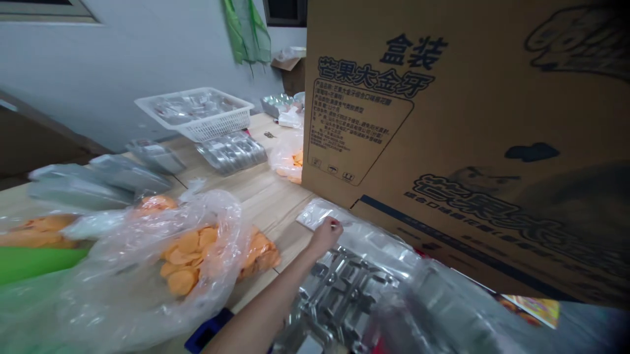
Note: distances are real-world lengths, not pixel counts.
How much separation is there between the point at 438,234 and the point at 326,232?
287mm

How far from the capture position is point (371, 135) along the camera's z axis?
0.285 meters

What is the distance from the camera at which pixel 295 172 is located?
64.0 centimetres

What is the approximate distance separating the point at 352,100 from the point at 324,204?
0.445m

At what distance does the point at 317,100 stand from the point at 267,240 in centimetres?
51.5

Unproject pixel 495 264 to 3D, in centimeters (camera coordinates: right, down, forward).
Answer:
(40.3, 26.8, 35.1)

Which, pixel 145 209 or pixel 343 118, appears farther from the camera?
pixel 145 209

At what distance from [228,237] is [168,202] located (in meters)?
0.339

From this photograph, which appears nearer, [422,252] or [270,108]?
[422,252]

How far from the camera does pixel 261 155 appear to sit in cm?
69.4

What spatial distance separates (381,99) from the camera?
0.232 meters

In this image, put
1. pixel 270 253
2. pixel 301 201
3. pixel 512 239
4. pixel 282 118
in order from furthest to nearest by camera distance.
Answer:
pixel 282 118
pixel 301 201
pixel 270 253
pixel 512 239

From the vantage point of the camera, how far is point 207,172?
66.2 cm

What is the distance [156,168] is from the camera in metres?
0.595

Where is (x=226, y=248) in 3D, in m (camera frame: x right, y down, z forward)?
(-0.202, 0.213, 0.340)

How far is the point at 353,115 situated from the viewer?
0.277 m

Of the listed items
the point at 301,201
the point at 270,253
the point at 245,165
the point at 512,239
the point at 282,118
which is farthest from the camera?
the point at 282,118

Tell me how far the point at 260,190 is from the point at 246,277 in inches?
14.10

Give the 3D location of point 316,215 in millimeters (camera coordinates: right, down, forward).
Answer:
(-9, 184, 537)

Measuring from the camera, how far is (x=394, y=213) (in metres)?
0.422

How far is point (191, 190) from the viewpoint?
59.7 centimetres

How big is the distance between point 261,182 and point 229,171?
0.468 feet

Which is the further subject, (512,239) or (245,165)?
(245,165)
